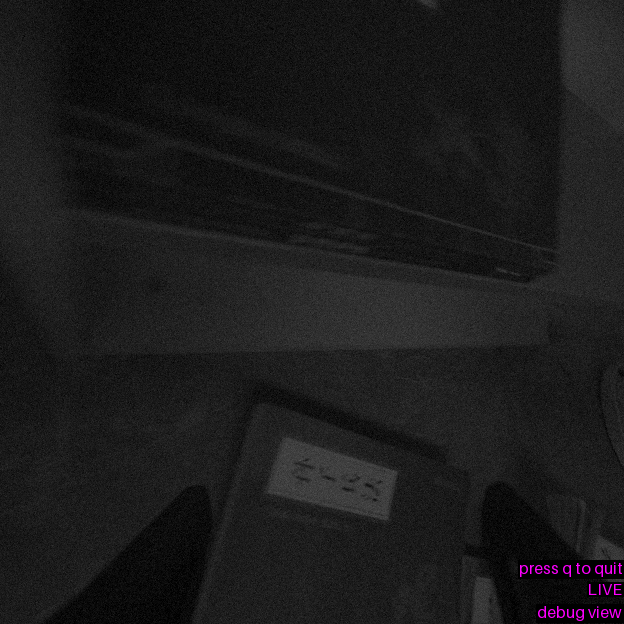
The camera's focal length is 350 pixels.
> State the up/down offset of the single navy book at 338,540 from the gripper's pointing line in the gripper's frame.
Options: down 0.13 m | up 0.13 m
down 0.13 m
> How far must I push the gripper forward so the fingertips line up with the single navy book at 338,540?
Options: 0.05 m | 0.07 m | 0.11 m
0.07 m
